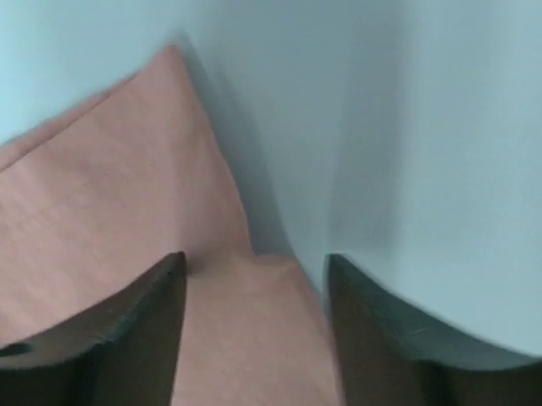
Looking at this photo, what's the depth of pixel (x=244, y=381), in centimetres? approximately 18.1 centimetres
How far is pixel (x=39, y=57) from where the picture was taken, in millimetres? approximately 153 millimetres
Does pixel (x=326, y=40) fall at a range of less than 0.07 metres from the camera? no
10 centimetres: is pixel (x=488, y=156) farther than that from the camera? yes
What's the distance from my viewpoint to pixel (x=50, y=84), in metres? approximately 0.156 metres
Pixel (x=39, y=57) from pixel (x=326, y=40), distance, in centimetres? approximately 9.1 centimetres
